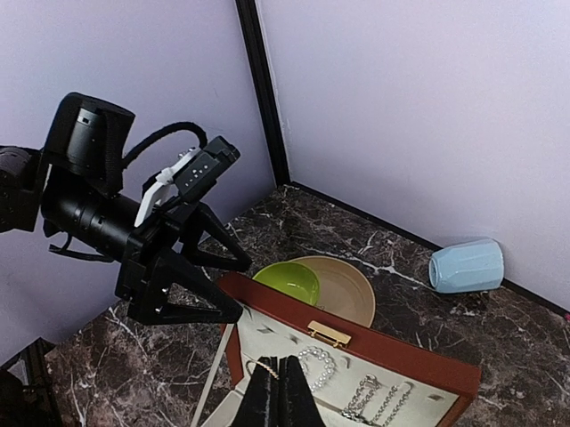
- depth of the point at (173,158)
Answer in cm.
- 59.6 centimetres
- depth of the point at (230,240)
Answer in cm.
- 29.6 centimetres
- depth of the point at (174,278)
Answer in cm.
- 20.4 centimetres
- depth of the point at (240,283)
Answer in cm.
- 26.6 centimetres
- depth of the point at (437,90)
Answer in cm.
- 38.5 centimetres
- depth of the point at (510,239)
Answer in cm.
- 40.1 centimetres
